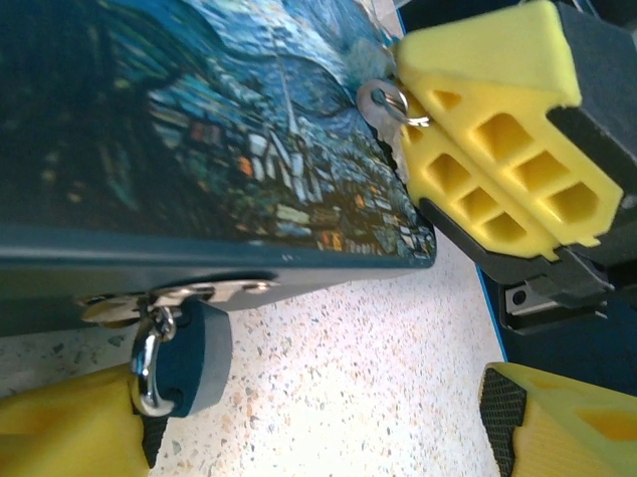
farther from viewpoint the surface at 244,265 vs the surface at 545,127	surface at 545,127
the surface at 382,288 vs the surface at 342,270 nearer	surface at 342,270
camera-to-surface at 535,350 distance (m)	0.531
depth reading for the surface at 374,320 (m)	0.236
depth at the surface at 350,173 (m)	0.080
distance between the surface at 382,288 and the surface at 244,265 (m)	0.216
